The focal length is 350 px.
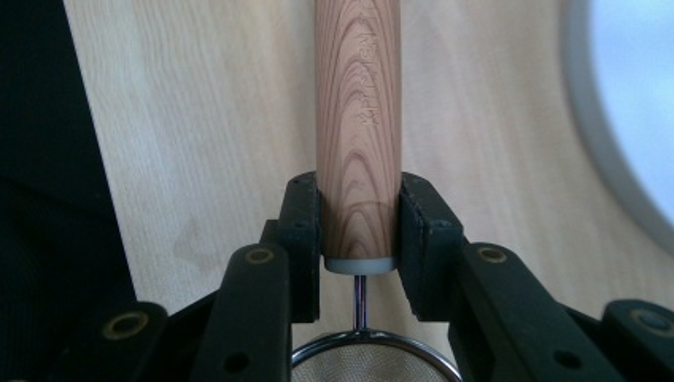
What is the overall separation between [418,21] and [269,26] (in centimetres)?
5.7

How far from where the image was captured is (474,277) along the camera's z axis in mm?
67

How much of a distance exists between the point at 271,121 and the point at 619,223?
0.136m

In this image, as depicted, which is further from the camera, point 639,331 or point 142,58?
point 142,58

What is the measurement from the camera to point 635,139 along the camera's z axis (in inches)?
4.65

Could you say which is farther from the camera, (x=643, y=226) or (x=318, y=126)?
(x=643, y=226)

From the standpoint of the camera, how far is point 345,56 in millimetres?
86

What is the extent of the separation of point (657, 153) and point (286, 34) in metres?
0.138

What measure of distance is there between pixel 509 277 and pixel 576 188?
8.7 centimetres

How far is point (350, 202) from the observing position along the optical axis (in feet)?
0.291

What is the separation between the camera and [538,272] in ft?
0.422

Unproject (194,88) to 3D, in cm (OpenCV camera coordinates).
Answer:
(-5.4, -3.9, 13.1)

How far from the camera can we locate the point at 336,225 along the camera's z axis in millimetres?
90

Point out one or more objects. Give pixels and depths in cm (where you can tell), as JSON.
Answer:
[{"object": "mesh ring", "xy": [374, 358]}, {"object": "handle", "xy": [358, 118], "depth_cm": 8.7}]

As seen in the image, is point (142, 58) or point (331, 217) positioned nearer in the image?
point (331, 217)

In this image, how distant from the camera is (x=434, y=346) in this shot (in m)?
0.120

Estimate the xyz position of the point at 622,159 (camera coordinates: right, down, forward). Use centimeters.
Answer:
(9.9, -1.1, 11.9)

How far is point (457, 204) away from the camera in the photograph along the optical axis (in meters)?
0.129
